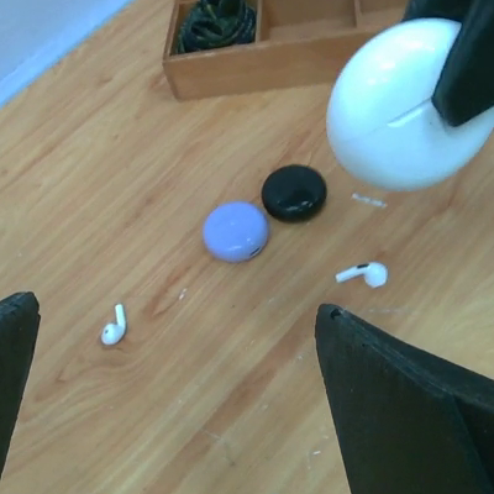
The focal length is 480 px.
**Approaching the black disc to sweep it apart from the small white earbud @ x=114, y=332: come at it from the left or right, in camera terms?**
Left

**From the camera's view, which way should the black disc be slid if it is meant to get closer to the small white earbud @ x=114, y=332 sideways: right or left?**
Left

